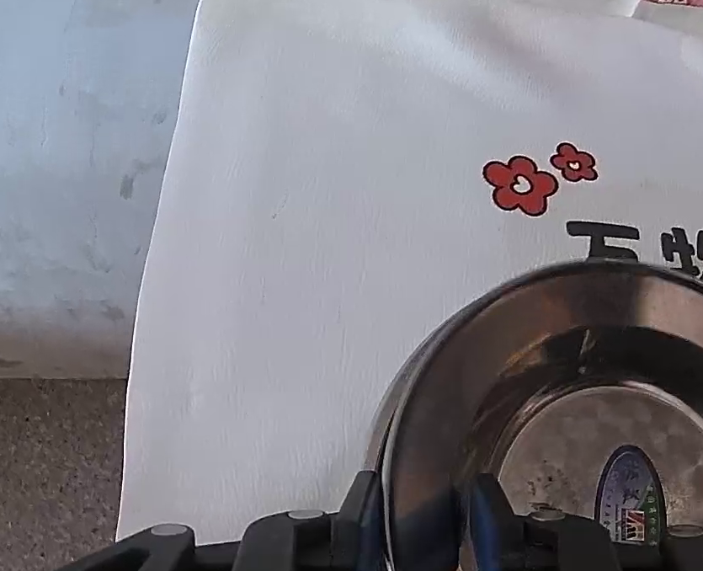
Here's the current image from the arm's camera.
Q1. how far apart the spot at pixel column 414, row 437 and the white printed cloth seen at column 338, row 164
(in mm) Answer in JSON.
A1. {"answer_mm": 146}

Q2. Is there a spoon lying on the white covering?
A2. No

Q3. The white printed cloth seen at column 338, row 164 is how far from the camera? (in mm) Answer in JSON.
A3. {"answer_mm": 261}

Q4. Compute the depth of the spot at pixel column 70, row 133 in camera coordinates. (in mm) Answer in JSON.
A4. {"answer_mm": 412}

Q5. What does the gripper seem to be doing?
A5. Handling a metal dish

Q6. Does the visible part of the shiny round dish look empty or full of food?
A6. Empty

